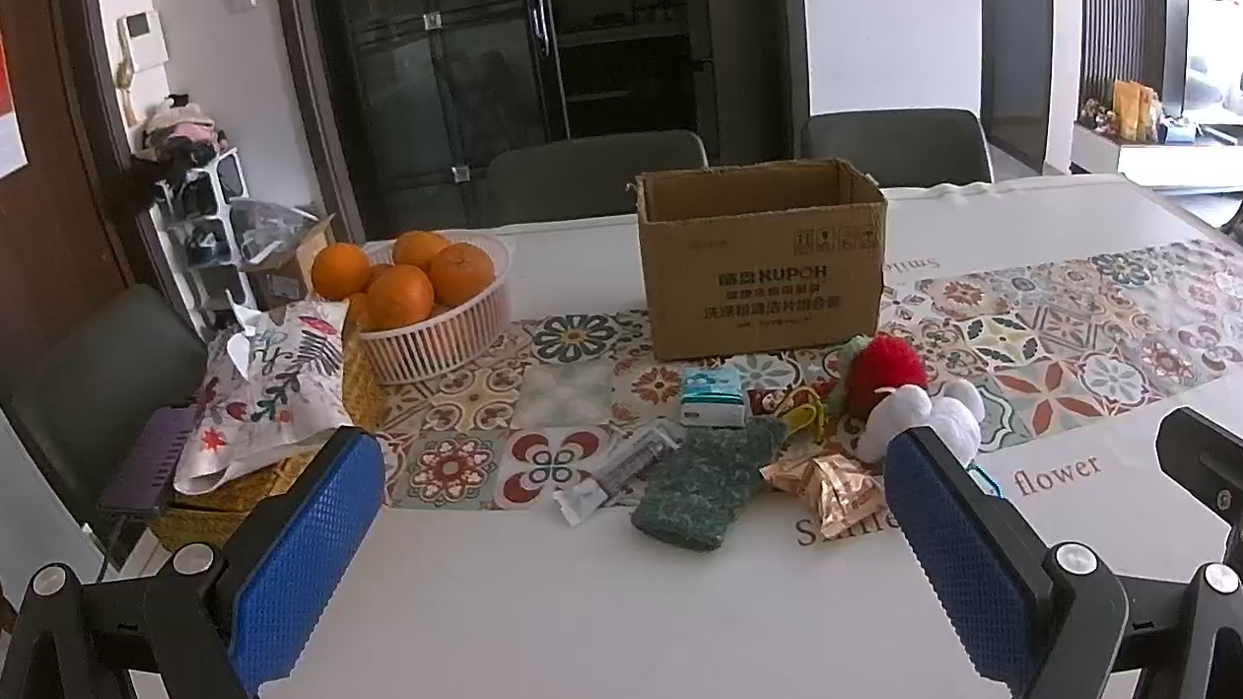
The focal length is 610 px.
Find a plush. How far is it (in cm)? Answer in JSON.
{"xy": [955, 414], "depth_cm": 41.0}
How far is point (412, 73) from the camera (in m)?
1.79
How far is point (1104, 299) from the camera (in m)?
0.58
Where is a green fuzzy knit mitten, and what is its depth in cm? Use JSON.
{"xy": [698, 490], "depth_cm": 42.5}
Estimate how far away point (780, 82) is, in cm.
190.1
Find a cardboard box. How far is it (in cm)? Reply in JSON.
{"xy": [769, 253], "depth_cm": 54.7}
